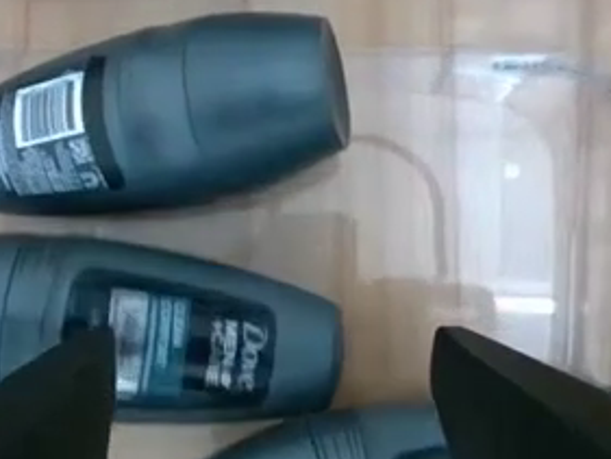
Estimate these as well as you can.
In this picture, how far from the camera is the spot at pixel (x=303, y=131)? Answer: Close to 0.160 metres.
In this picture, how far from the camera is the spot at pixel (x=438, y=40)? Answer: Close to 0.204 metres.
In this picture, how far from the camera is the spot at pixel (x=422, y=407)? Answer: Close to 0.168 metres.
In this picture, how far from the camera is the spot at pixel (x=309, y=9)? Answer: Close to 0.203 metres.
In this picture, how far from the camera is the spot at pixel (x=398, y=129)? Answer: Close to 0.202 metres.
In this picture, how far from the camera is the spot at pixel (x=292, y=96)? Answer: Close to 0.157 metres.
